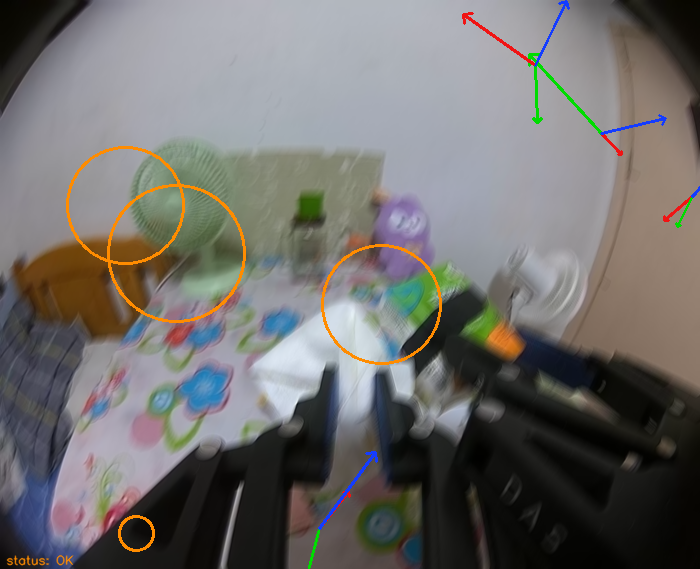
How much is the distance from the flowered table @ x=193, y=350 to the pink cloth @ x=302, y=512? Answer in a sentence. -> The vector from the flowered table @ x=193, y=350 to the pink cloth @ x=302, y=512 has a length of 30.5 centimeters.
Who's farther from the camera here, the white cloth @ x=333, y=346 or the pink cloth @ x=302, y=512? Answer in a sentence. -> As for the white cloth @ x=333, y=346 and the pink cloth @ x=302, y=512, the farther away is the pink cloth.
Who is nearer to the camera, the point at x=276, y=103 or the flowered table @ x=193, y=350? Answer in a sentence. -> Weighing the point at x=276, y=103 against the flowered table @ x=193, y=350 for camera distance, the nearer is the flowered table @ x=193, y=350.
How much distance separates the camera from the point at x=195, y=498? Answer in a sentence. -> The range from the camera to the point at x=195, y=498 is 4.4 centimeters.
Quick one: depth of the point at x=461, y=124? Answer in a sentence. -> The camera sees the point at x=461, y=124 at a depth of 56.9 centimeters.
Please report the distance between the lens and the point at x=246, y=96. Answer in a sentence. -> From the lens, the point at x=246, y=96 is about 45.6 centimeters away.
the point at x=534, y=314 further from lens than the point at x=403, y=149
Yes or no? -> yes
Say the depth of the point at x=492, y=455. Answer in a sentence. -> Seen from the camera, the point at x=492, y=455 lies at a depth of 4.6 centimeters.
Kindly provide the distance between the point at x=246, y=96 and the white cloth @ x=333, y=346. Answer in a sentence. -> The 3D distance between the point at x=246, y=96 and the white cloth @ x=333, y=346 comes to 65.8 centimeters.
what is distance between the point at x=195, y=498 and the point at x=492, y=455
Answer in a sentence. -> The vector from the point at x=195, y=498 to the point at x=492, y=455 has a length of 6.9 centimeters.
